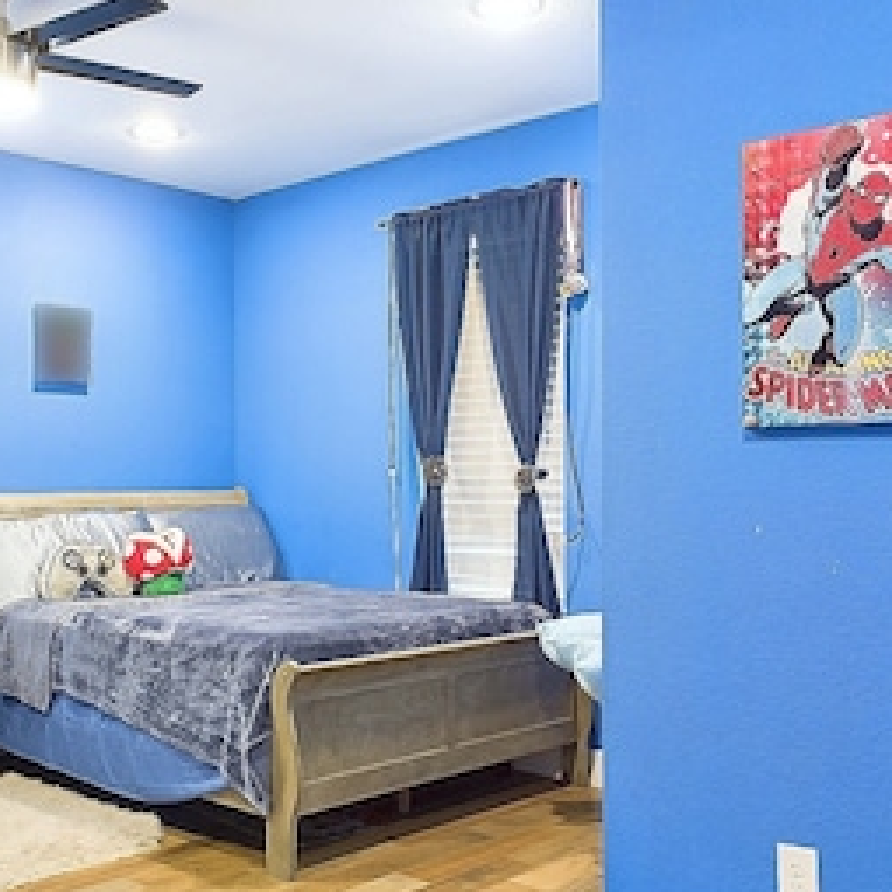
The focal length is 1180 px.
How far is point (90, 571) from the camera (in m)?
4.96
